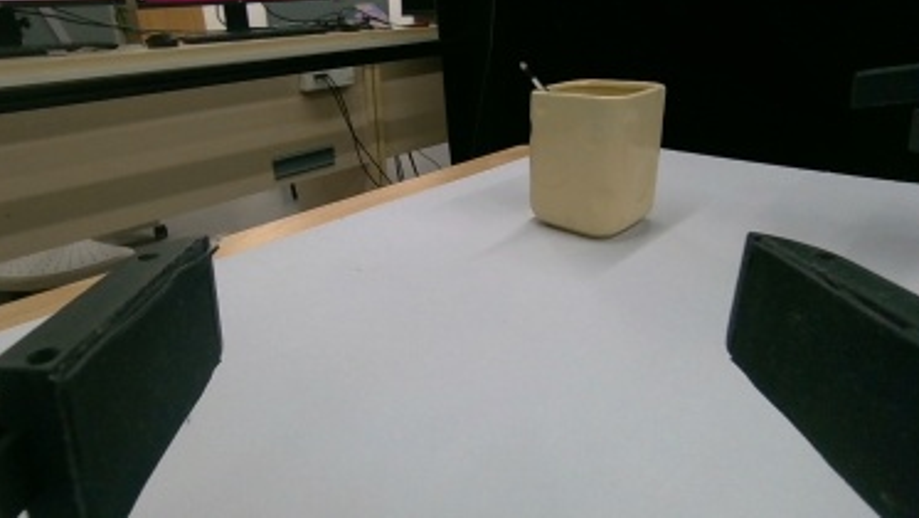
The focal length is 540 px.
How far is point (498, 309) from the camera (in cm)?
32.8
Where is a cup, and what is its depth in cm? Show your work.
Location: (597, 117)
Opposite edges: (530, 157), (659, 157)
Span in the image = 659 - 530 = 129 px
True span: about 9.7 cm
Depth = focal length * true span / span in the image = 540 * 9.7 / 129 = 40.6 cm
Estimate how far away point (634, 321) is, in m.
0.307
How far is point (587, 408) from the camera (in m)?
0.243
